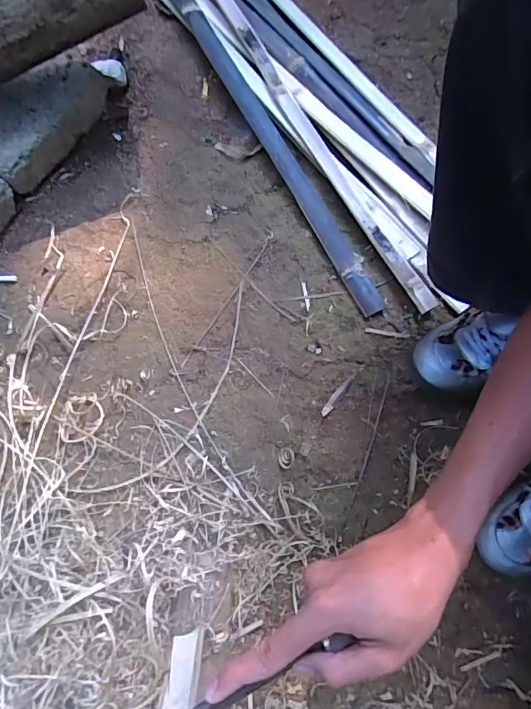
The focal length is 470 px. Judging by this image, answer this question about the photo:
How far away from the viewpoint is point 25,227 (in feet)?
2.28

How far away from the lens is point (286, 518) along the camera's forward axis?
0.56 m

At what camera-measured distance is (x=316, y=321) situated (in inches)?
25.37

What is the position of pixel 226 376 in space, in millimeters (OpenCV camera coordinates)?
(-50, 29, 629)

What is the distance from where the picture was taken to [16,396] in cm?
59.8

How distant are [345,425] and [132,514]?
0.29m

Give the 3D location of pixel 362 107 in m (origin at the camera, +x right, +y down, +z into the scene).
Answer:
(0.152, -0.384, 0.715)

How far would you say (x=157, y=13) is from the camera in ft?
2.55

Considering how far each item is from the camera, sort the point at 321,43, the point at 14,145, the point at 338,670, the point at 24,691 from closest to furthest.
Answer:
the point at 338,670, the point at 24,691, the point at 14,145, the point at 321,43

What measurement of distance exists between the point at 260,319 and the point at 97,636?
420 millimetres

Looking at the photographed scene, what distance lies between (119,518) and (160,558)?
0.247ft

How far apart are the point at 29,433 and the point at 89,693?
0.996ft

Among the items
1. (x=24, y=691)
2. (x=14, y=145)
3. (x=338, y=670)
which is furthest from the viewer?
(x=14, y=145)

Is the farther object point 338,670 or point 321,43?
point 321,43

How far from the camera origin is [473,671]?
514mm

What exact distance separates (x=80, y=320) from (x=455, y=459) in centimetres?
52.8

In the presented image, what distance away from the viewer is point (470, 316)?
0.59 meters

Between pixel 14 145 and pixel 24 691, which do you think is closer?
pixel 24 691

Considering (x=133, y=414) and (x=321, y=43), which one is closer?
(x=133, y=414)

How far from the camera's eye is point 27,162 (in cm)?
66.5

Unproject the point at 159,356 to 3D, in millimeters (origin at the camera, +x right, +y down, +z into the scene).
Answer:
(-141, 2, 643)

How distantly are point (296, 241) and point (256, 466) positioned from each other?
0.32 m

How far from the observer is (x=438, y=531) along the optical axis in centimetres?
30.3
